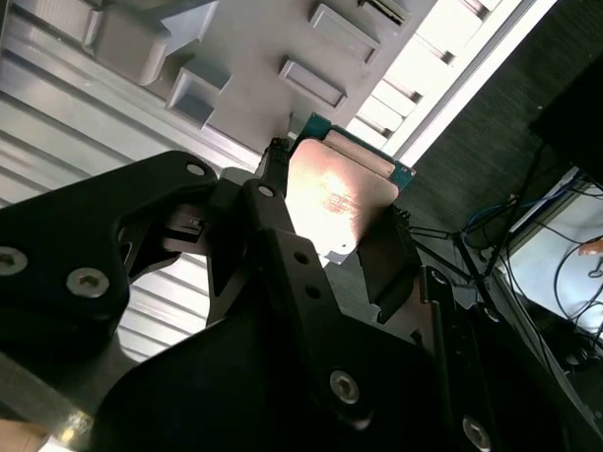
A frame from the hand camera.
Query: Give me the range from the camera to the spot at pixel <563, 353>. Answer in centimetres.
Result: The spot at pixel <563, 353> sits about 168.2 cm away.
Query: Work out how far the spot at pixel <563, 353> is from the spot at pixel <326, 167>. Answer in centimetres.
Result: Roughly 199.9 cm in a straight line.
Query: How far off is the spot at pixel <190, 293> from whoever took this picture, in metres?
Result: 0.482 m.
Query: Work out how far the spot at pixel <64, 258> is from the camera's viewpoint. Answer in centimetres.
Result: 6.6 cm.
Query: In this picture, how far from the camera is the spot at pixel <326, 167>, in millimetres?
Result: It's roughly 139 mm from the lens.
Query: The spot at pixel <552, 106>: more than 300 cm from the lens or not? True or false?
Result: false
